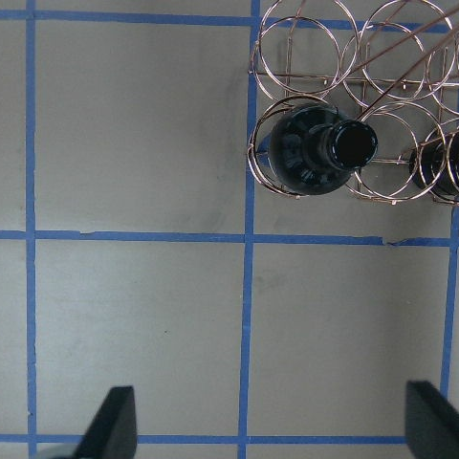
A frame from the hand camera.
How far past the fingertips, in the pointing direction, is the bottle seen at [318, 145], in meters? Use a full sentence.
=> The fingertips would draw even with the bottle seen at [318, 145] after a forward move of 0.121 meters.
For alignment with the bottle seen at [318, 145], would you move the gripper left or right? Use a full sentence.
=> Measured against the claw, the bottle seen at [318, 145] lies right.
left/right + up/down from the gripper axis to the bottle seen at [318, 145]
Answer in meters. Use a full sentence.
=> In the gripper's own frame, pointing the fingers straight at the bottle seen at [318, 145] calls for a shift of 0.039 meters right and 0.099 meters up.
